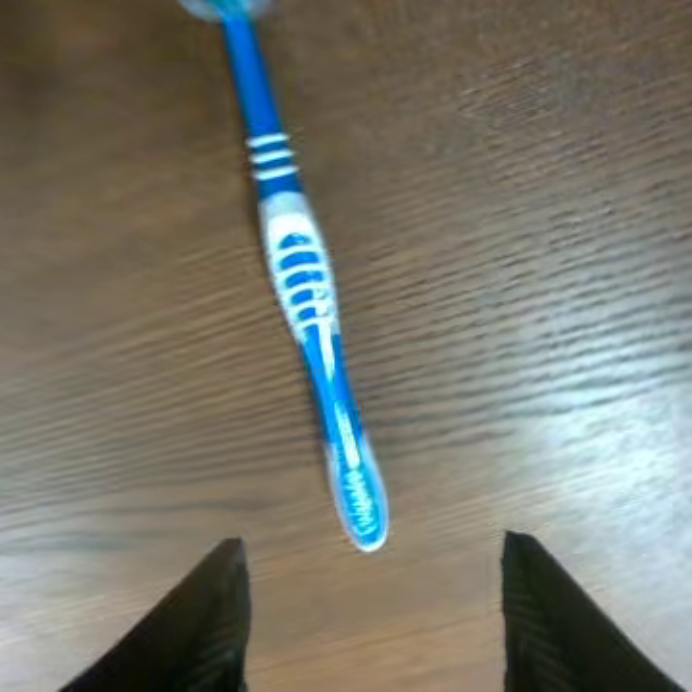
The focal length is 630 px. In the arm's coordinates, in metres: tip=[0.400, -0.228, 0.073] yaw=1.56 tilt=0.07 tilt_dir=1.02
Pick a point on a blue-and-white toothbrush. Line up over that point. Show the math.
Blue-and-white toothbrush: pixel (298, 262)
Going straight down, the gripper lands at: (342, 341)
Offset right in the image ≈ -0.010 m
Offset up in the image ≈ 0.023 m
Image right, in the arm's axes = (cos(yaw), sin(yaw)) = (cos(1.56), sin(1.56)) = (0.011, 1.000)
Image up, in the arm's axes = (-sin(yaw), cos(yaw)) = (-1.000, 0.011)
Move = offset right × image right + offset up × image up = -0.010 × (0.011, 1.000) + 0.023 × (-1.000, 0.011) = (-0.023, -0.010) m
Target = tip + move = (0.400, -0.228) + (-0.023, -0.010) = (0.377, -0.238) m
Length of the move = √((-0.023)² + (-0.010)²) = 0.025 m
Lined up before moving (within 0.02 m)? 0.025 ≥ 0.02, so no
